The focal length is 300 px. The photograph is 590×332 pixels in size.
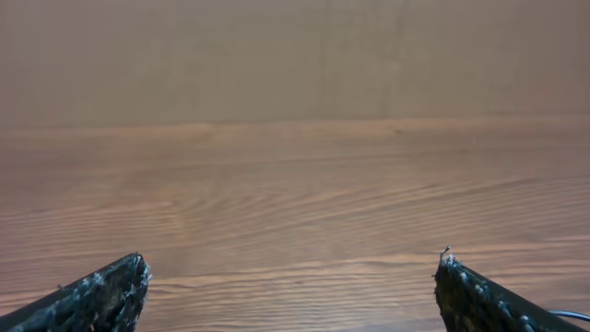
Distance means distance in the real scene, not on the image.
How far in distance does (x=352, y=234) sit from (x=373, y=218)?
4.2 centimetres

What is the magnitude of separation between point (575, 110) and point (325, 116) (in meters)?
0.626

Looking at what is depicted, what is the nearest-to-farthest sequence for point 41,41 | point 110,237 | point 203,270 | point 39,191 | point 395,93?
point 203,270 → point 110,237 → point 39,191 → point 41,41 → point 395,93

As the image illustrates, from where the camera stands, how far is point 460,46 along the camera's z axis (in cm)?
60.2

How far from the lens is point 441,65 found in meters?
0.615

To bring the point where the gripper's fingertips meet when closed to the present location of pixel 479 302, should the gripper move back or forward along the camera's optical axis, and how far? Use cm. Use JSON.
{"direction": "back", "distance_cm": 2.1}

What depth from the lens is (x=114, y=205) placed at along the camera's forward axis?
37.1 centimetres

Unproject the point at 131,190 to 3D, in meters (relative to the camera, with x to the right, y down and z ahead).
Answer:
(-0.220, 0.032, 0.398)

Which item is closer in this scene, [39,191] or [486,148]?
[39,191]

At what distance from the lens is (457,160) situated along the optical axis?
1.626 feet

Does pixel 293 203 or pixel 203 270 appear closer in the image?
pixel 203 270

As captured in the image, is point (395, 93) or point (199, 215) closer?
point (199, 215)

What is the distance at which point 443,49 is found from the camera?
60.0 centimetres

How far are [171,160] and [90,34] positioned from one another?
10.20 inches

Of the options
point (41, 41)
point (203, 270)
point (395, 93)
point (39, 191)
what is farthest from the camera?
point (395, 93)

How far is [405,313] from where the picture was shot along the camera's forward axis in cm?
26.1

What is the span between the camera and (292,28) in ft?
1.765

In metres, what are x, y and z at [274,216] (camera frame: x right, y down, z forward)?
(-0.026, 0.060, 0.363)

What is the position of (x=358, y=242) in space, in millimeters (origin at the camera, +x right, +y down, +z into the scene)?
(69, 83, 332)

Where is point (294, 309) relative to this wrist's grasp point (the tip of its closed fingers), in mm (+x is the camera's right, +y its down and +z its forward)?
(0, 91, 166)

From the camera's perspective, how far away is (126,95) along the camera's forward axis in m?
0.550

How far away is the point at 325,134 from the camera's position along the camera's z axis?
1.864ft

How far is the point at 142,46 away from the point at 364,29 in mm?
400

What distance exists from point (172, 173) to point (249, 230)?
0.169m

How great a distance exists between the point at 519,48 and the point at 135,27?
2.467 ft

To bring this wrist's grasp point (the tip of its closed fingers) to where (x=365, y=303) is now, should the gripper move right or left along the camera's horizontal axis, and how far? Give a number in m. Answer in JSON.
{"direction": "right", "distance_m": 0.063}

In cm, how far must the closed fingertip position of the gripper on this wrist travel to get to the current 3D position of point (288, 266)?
21.6
